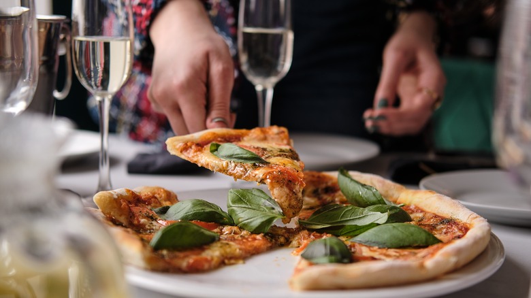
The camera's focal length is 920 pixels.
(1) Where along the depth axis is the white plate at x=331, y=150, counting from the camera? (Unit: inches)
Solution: The white plate at x=331, y=150 lies at roughly 45.0 in from the camera.
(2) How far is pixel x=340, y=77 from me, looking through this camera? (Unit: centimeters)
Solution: The depth of pixel x=340, y=77 is 138.9 cm.
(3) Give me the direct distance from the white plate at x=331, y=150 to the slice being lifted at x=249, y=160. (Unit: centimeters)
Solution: The real-world distance between the white plate at x=331, y=150 and the slice being lifted at x=249, y=160 is approximately 41.5 cm.
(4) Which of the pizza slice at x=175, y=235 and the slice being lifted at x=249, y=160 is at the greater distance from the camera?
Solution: Of the pizza slice at x=175, y=235 and the slice being lifted at x=249, y=160, the one sitting further away is the slice being lifted.
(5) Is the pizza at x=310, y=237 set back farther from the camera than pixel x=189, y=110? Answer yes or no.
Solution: no
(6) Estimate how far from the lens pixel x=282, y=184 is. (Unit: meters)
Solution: Pixel x=282, y=184 lies at roughly 0.715 m from the camera.
